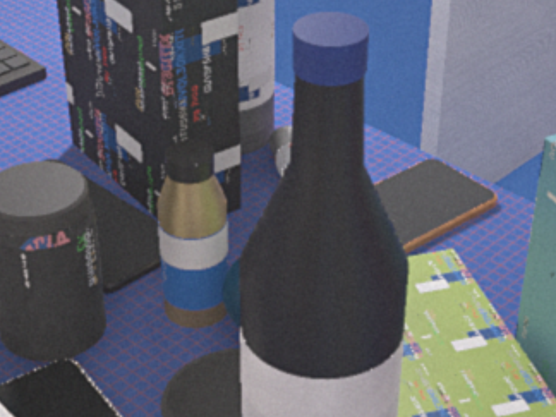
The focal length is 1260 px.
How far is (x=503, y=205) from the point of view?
36.59 inches

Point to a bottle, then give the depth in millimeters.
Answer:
(193,235), 771 millimeters

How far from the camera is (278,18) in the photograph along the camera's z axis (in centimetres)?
292.0

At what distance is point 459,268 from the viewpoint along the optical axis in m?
0.800

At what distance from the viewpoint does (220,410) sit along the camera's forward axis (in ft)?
2.441

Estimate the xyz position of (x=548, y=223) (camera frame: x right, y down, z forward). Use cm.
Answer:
(15.0, 0.9, 69.9)

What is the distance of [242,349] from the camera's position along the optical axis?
1.903ft

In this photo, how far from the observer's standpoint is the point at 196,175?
755 mm

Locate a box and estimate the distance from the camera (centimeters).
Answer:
[145,26], 82.4 centimeters

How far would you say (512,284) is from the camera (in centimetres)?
85.2

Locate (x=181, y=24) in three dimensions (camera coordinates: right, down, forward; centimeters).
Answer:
(-6.2, -11.7, 81.2)

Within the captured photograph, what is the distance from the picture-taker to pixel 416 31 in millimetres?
2865

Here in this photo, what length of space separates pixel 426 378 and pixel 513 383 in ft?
0.163

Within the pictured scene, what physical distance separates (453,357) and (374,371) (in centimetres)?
18.1
